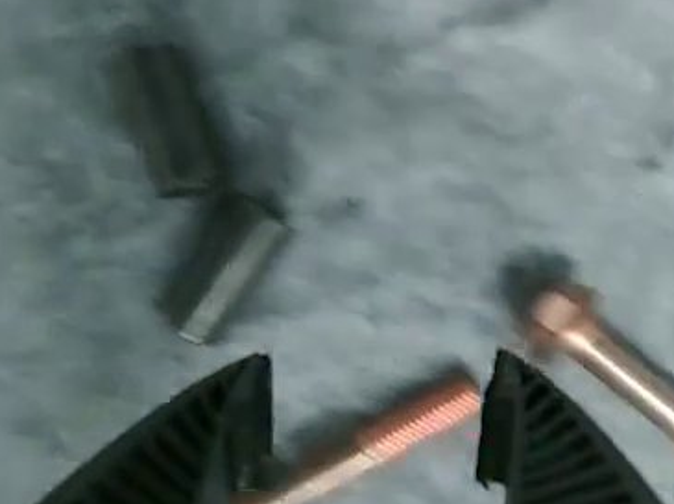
Tell which is farther away: the spot at (x=161, y=492) or the spot at (x=623, y=30). Return JSON.
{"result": "spot at (x=623, y=30)"}

how far away is the spot at (x=294, y=144) from the camera in this shot
[cm] Round it. Return JSON.
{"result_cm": 20}

Distance, the copper bolt seen at (x=364, y=451) to the spot at (x=549, y=231) (cm)? Round it. Return JSON.
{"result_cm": 7}

what depth is the copper bolt seen at (x=364, y=451) at
[cm] Round it. Return JSON.
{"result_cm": 19}

What's the range from the camera to the spot at (x=641, y=362) (cm)? Round it. Return JSON.
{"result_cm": 19}

how far the spot at (x=161, y=492) from the spot at (x=294, y=144)
[cm] Round it. Return JSON.
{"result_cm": 11}

Compute the norm of the vector from the spot at (x=91, y=427) to the spot at (x=623, y=30). [cm] Round it. Return JSON.
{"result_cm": 16}

Estimate depth: the spot at (x=549, y=231). [cm] Round it. Return JSON.
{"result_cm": 19}

